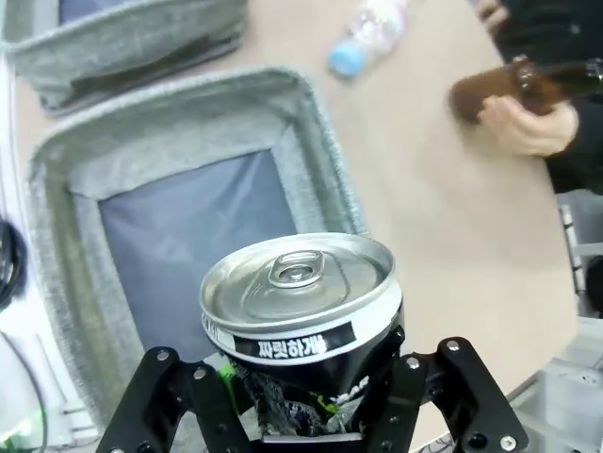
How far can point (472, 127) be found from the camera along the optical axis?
34.8 cm

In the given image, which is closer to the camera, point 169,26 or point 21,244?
point 169,26

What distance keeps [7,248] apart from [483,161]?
24.63 inches

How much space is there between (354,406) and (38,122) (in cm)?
37.0

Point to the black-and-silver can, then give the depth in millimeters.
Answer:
(301, 312), 96 millimeters

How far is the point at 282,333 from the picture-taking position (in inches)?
3.65

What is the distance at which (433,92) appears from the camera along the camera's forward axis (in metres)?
0.341

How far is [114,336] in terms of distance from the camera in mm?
256

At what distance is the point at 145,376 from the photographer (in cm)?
9.6

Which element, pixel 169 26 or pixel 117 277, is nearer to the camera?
pixel 169 26

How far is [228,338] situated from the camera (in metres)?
0.100

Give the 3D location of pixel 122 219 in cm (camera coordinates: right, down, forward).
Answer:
(-15.6, -1.2, 26.8)

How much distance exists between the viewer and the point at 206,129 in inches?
10.95

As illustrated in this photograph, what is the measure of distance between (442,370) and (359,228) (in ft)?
0.437

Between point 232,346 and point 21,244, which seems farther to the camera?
point 21,244

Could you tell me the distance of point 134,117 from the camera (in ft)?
0.749

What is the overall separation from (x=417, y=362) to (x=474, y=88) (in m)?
0.306

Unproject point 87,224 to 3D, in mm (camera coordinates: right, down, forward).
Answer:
(-187, -8, 257)
